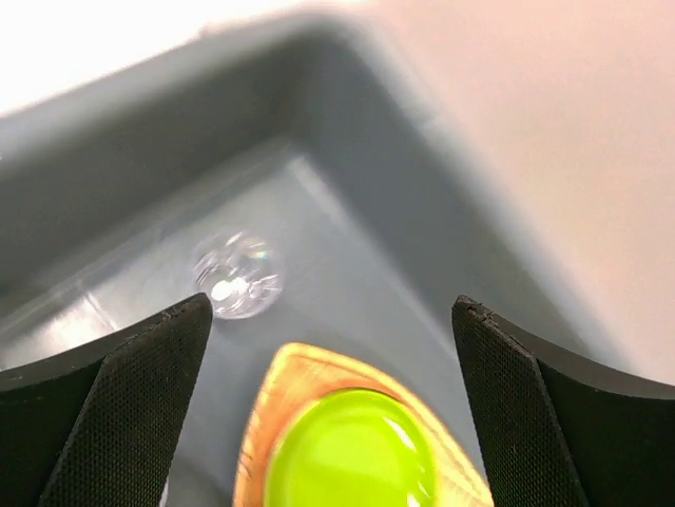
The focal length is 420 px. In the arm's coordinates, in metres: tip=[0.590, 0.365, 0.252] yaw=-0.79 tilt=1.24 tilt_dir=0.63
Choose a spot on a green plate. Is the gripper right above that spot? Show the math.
Green plate: pixel (357, 451)
Where the gripper would land: (228, 355)
Offset right in the picture ~ 0.109 m
Offset up in the picture ~ -0.077 m
Picture right, in the arm's axes = (cos(yaw), sin(yaw)) = (cos(-0.79), sin(-0.79)) = (0.704, -0.710)
Picture up, in the arm's axes = (-sin(yaw), cos(yaw)) = (0.710, 0.704)
Move = offset right * picture right + offset up * picture up = 0.109 * (0.704, -0.710) + (-0.077) * (0.710, 0.704) = (0.022, -0.132) m
Target = tip + move = (0.590, 0.365) + (0.022, -0.132) = (0.612, 0.233) m
Distance to move = sqrt(0.022**2 + (-0.132)**2) = 0.134 m
Lined up (within 0.02 m)? 0.134 >= 0.02, so no
